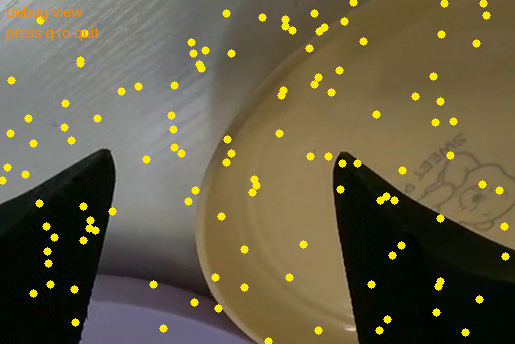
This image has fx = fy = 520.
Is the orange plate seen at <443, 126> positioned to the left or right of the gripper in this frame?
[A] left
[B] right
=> [B] right
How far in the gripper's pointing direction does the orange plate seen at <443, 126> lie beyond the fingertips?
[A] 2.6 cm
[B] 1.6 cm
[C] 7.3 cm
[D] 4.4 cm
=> [A] 2.6 cm
